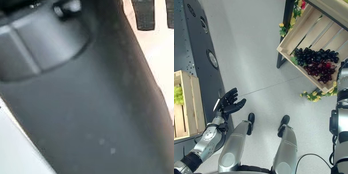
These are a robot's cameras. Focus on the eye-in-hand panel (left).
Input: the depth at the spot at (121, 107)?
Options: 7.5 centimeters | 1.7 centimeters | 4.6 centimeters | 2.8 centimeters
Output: 7.5 centimeters
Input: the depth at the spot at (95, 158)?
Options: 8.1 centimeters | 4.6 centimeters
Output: 8.1 centimeters
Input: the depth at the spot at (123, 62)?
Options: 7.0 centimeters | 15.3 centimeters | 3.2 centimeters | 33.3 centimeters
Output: 7.0 centimeters
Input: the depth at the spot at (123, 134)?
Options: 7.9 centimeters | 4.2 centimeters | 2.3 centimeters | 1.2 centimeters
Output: 7.9 centimeters
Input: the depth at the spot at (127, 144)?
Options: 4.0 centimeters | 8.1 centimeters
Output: 8.1 centimeters
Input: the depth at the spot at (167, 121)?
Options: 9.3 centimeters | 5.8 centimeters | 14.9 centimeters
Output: 9.3 centimeters
